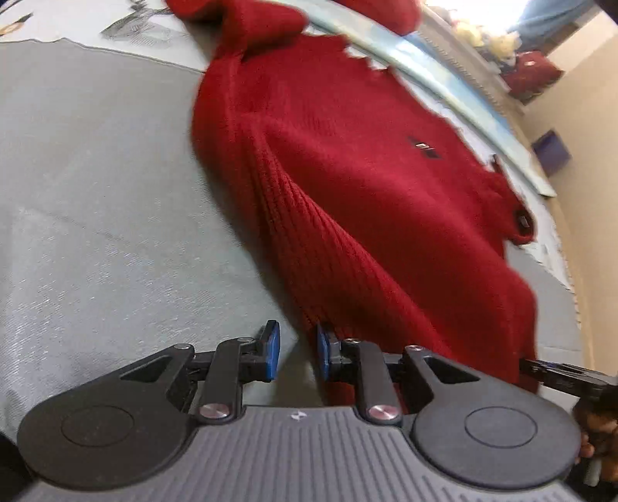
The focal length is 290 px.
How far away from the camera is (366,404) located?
0.07 meters

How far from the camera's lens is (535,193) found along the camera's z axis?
837 millimetres

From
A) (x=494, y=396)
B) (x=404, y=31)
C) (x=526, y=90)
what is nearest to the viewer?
(x=494, y=396)

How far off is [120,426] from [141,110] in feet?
0.74

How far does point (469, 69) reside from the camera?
1053mm

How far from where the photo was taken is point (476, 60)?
994 millimetres

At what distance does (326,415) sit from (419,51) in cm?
108.5

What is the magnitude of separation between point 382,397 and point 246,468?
0.04 metres

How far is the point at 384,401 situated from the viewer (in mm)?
66

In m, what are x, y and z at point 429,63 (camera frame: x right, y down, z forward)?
(0.423, -0.666, 0.746)

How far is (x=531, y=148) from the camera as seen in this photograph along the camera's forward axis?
1113 millimetres

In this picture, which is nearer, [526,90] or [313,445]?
[313,445]

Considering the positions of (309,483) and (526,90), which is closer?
(309,483)

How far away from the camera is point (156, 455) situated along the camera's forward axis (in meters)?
0.04

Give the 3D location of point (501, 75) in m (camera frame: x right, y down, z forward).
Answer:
(1.077, -1.010, 1.062)

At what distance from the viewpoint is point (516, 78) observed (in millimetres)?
1016

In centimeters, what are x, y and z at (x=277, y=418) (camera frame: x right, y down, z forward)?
(-0.6, 3.6, 6.0)

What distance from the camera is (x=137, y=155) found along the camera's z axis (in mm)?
169

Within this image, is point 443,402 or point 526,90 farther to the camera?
point 526,90

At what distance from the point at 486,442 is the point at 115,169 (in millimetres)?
222

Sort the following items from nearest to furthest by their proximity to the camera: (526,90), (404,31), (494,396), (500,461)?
(500,461), (494,396), (404,31), (526,90)

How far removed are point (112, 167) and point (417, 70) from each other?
0.83 meters

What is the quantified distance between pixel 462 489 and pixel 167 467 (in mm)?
56
